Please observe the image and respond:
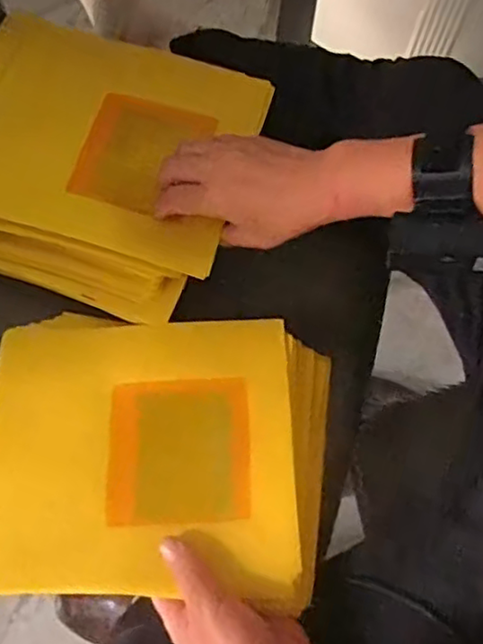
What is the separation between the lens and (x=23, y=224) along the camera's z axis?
1.644ft

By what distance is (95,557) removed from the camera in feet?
1.470

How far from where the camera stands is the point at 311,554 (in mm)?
445

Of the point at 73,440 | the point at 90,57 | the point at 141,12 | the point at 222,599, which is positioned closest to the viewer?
the point at 222,599

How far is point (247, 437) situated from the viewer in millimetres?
487

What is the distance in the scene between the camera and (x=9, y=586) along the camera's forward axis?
437 mm

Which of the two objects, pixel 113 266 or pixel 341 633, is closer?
pixel 341 633

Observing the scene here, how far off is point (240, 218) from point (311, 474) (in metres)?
0.194

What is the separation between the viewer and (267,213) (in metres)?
0.439

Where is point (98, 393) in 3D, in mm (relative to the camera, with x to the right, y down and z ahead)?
(-110, 54, 500)

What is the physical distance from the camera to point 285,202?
0.433m

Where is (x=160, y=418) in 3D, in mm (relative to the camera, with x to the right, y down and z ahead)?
(-61, 72, 494)

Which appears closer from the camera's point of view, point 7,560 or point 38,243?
point 7,560

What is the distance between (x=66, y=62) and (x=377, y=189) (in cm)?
30.9

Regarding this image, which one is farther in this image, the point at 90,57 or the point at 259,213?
the point at 90,57

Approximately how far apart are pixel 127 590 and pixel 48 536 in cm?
6.4

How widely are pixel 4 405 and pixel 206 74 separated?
12.71 inches

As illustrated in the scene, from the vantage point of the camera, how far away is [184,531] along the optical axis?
0.462 meters

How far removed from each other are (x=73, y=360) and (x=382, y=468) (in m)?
0.258

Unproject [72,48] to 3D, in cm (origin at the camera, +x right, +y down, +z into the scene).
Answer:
(-14.9, -24.0, 54.8)

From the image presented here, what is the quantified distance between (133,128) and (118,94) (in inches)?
1.39

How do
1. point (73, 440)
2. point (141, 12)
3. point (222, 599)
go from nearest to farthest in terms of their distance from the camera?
point (222, 599) → point (73, 440) → point (141, 12)

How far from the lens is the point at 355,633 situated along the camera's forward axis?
16.67 inches
